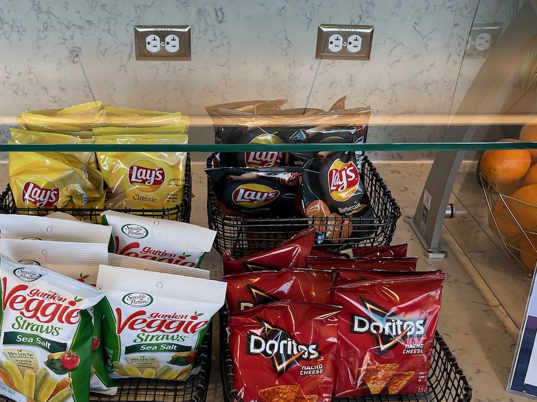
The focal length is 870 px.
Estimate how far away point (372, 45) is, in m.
1.24
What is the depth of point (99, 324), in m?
1.08
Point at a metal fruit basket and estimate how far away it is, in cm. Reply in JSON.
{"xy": [533, 239], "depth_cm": 125.9}
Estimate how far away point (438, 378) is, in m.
1.12
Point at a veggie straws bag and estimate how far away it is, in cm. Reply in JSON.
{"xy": [45, 340], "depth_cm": 104.3}
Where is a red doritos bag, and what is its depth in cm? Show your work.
Pixel: (386, 334)
Endpoints: (358, 395), (418, 274)
Size in the image = sqrt((418 - 358)^2 + (395 - 274)^2) = 135 px
Real size: about 16.8 cm
Distance from the camera = focal length * real size / size in the image = 870 * 16.8 / 135 = 108.3 cm
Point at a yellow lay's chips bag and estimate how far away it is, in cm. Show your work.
Pixel: (80, 162)
Endpoints: (10, 127), (104, 190)
Size in the image = sqrt((104 - 10)^2 + (190 - 127)^2) = 113 px
Real size: about 16.2 cm
Distance from the camera = focal length * real size / size in the image = 870 * 16.2 / 113 = 124.7 cm
